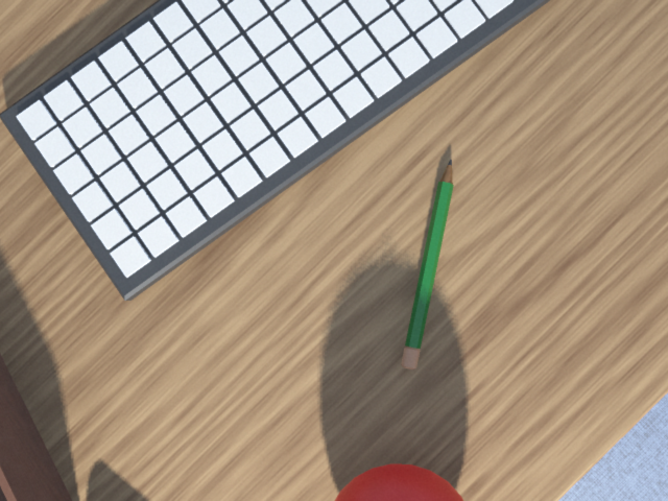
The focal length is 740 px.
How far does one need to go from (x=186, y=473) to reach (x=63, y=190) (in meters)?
0.174

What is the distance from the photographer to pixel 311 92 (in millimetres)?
409

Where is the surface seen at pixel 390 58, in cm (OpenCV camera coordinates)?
(3.2, -10.7, 41.1)

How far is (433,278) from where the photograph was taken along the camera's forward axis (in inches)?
16.15

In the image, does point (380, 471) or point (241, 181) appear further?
point (241, 181)

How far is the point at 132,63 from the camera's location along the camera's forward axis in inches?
16.42

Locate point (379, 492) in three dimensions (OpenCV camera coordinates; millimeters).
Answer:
(22, 116, 355)

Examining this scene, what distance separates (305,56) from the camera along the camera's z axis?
41.4 centimetres

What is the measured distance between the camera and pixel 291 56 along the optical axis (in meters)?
0.411

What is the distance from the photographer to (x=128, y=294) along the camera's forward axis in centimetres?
41.3

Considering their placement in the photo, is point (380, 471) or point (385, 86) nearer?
point (380, 471)

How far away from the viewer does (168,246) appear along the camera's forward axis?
410mm

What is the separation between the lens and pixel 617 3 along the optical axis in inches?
16.45

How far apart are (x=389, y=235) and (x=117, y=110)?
168 mm

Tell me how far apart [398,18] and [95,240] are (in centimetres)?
20.9

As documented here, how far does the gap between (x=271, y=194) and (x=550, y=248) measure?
0.159m

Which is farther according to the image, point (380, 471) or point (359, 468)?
point (359, 468)
